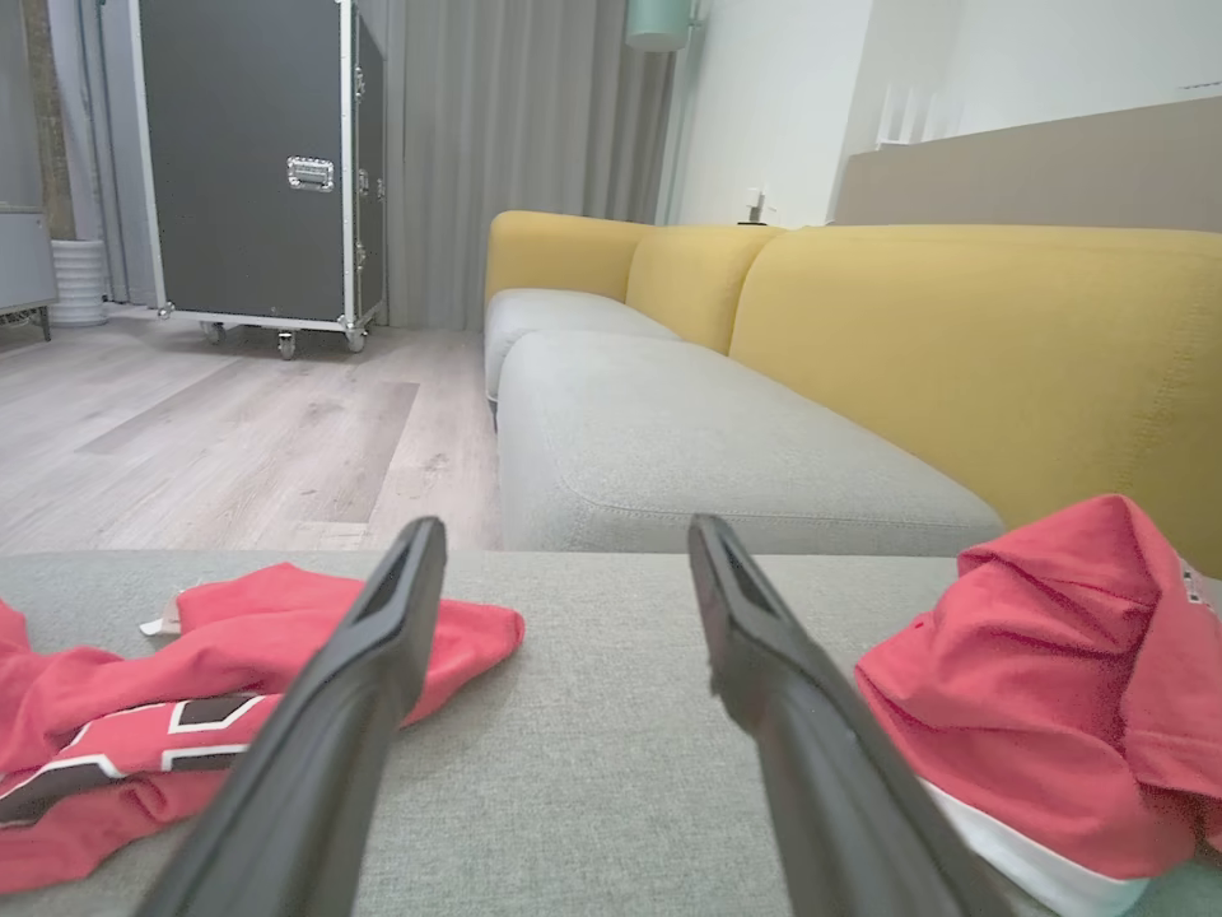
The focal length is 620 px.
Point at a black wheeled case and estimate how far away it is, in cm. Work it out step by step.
Location: (256, 152)
Endpoints: (153, 179), (360, 179)
Apparent size = 360 − 153 = 207 px
Actual size ≈ 71.9 cm
Distance = focal length × actual size / apparent size = 620 × 71.9 / 207 = 215.4 cm
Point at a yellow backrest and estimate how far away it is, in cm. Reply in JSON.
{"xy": [1022, 344], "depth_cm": 78.0}
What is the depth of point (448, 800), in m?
0.232
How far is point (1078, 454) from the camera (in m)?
0.698
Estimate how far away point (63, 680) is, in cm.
21.9
